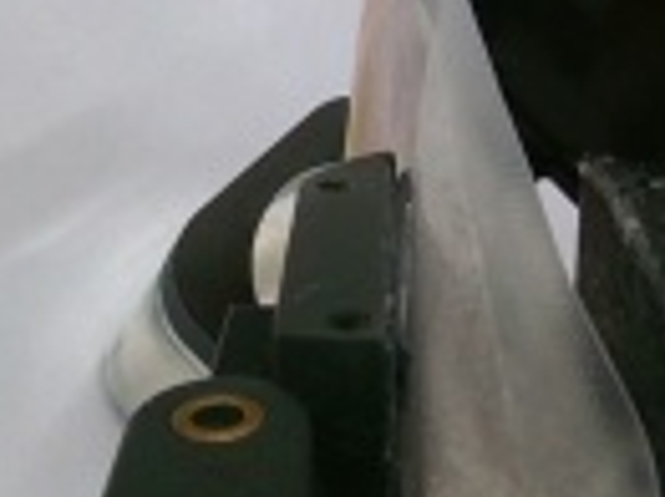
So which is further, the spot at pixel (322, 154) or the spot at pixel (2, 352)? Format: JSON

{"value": "spot at pixel (2, 352)"}

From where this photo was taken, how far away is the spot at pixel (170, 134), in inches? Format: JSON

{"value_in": 12.8}

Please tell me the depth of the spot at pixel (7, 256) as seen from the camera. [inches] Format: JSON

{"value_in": 11.6}

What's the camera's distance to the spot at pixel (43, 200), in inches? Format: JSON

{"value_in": 12.0}

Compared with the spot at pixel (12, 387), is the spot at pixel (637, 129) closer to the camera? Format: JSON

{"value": true}

